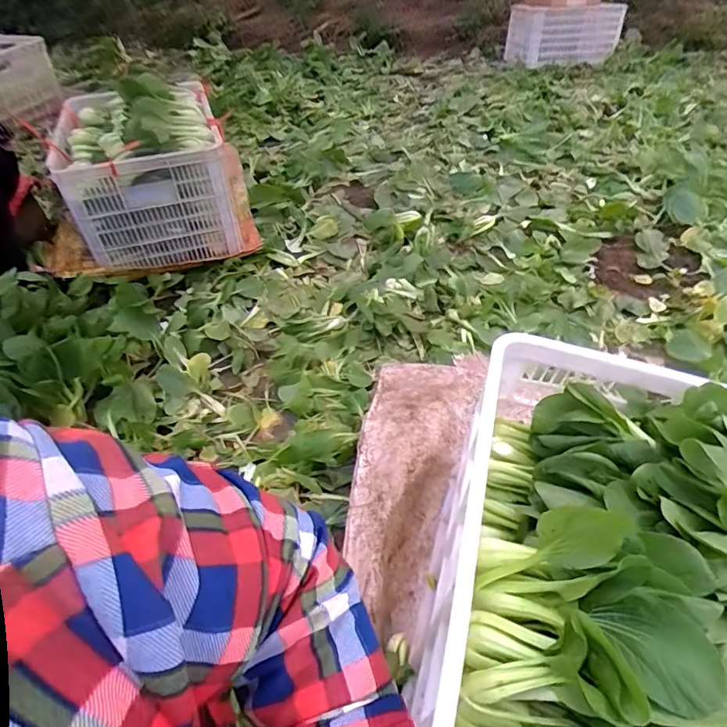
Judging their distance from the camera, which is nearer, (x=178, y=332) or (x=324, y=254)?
(x=178, y=332)

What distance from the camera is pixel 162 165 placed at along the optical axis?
3.628 feet

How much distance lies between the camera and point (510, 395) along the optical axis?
745mm

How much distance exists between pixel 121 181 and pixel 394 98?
1.671 metres

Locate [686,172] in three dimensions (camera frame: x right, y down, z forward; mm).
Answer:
(1080, -639, 1615)

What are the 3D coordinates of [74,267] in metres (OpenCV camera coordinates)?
(-0.786, -0.261, 1.315)

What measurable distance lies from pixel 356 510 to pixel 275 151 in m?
1.522

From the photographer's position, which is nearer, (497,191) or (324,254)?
(324,254)

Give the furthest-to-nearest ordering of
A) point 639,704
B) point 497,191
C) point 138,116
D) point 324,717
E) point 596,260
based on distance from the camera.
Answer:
1. point 497,191
2. point 596,260
3. point 138,116
4. point 639,704
5. point 324,717

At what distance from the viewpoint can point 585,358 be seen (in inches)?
26.39

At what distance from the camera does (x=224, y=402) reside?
103.6cm

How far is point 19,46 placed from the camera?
1777mm

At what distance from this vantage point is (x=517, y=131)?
201.2 centimetres

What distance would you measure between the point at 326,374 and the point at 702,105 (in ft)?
7.607

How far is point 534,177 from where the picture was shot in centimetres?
176.4

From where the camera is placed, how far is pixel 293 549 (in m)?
0.258

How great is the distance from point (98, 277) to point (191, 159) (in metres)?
0.369

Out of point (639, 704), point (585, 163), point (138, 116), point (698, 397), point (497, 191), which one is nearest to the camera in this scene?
point (639, 704)

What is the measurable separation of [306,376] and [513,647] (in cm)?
69.6

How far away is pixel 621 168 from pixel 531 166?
32.7 centimetres

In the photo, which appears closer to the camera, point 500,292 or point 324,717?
point 324,717

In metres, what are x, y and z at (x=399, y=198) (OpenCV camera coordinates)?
(0.125, -0.570, 1.666)

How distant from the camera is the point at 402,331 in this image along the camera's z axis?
3.826 feet
